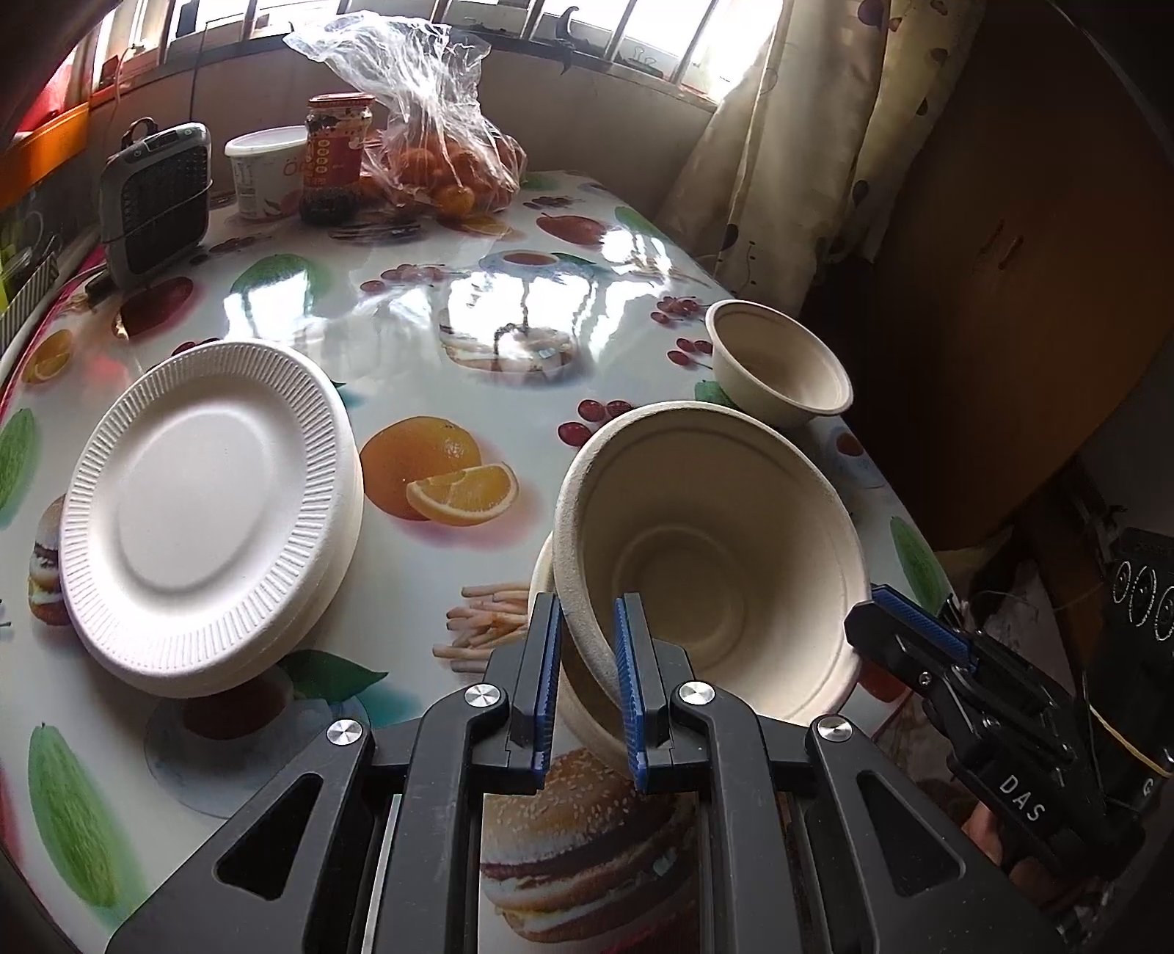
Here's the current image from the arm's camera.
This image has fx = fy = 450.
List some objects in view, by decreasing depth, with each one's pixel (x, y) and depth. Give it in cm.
1. orange fruit: [450, 200], 37.4 cm
2. orange fruit: [470, 169], 36.6 cm
3. orange fruit: [417, 166], 34.5 cm
4. orange fruit: [414, 449], 22.2 cm
5. orange fruit: [472, 496], 21.8 cm

